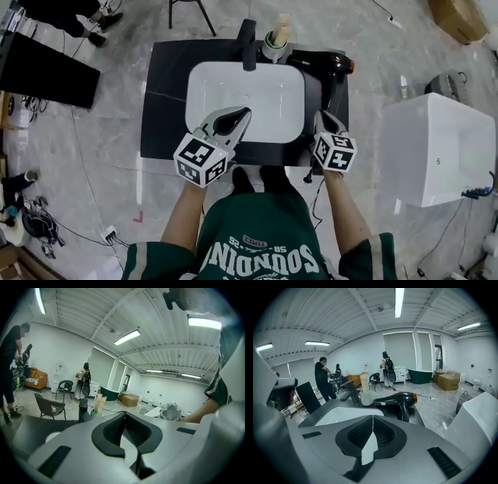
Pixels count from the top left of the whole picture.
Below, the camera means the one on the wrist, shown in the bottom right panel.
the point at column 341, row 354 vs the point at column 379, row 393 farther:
The point at column 341, row 354.
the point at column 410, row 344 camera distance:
2.33 m.
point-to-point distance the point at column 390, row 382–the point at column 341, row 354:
3.57 m.
